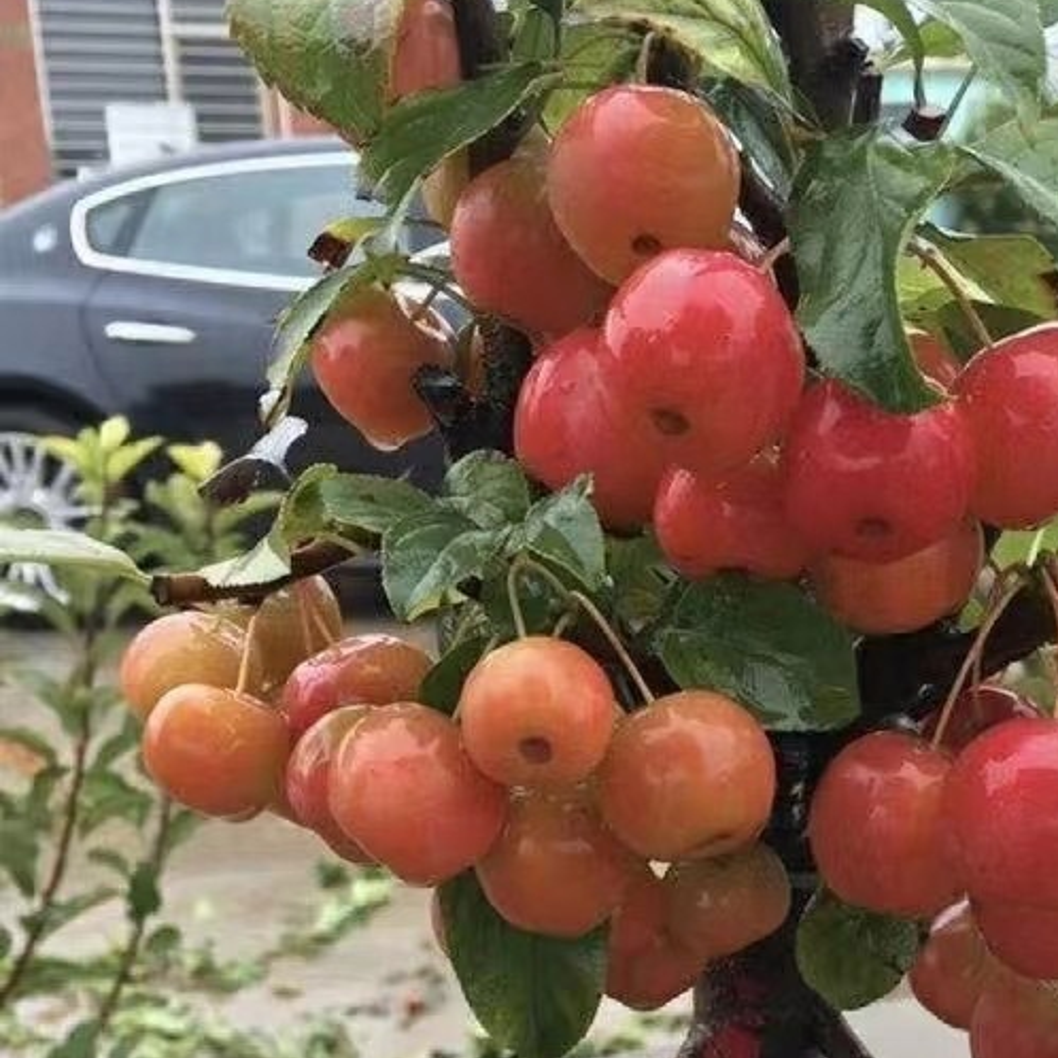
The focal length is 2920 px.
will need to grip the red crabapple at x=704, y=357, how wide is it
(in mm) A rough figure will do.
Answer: 43mm.
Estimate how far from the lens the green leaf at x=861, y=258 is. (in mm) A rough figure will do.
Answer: 569mm.
